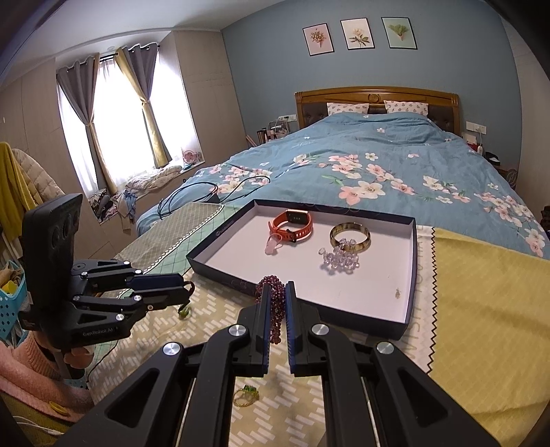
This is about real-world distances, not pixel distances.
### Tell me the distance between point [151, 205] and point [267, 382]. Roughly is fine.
around 2.23 metres

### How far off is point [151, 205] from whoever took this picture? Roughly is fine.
around 1.92 metres

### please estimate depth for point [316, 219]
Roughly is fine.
around 0.36 metres

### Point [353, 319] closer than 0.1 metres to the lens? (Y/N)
N

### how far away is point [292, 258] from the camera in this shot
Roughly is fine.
around 0.29 metres

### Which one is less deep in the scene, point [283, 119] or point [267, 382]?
point [267, 382]

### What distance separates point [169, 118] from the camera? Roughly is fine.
around 2.08 metres

